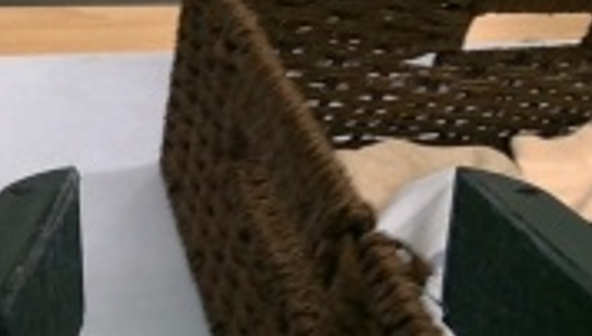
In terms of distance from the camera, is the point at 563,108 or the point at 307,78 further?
the point at 563,108

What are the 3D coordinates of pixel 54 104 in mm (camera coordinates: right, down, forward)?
(-135, -35, 389)

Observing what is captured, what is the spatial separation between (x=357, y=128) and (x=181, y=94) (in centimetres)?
10.9

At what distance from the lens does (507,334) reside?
93mm

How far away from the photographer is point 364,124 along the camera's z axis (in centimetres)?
38.9

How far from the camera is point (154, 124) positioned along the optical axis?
1.287ft

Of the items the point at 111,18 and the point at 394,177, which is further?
the point at 111,18

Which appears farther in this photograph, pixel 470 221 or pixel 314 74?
pixel 314 74

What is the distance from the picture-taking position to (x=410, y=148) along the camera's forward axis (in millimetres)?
389

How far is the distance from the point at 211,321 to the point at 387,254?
0.135m

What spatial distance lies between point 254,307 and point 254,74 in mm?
79

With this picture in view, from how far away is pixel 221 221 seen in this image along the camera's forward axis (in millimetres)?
279

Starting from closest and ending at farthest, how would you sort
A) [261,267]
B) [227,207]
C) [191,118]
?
[261,267], [227,207], [191,118]

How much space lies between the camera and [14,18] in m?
0.478

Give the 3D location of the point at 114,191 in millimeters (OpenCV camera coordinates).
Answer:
(-89, 11, 346)

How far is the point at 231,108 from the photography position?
260 mm

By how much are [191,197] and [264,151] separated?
96 millimetres

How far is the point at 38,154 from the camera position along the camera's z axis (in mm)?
354

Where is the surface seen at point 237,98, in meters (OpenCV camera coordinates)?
(-0.021, -0.024, 0.250)

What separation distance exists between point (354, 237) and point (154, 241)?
0.165 m

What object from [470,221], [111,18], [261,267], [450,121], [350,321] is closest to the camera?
[470,221]

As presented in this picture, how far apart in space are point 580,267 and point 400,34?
29.2 cm

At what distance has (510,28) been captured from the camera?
42.7cm
